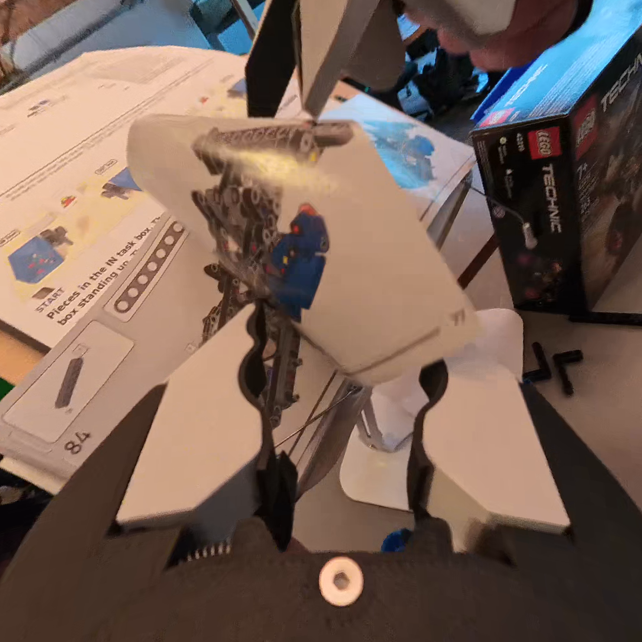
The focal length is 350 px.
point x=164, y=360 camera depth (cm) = 18
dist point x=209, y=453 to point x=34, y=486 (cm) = 203
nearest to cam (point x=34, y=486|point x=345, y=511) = point x=345, y=511
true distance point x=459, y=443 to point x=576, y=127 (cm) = 26
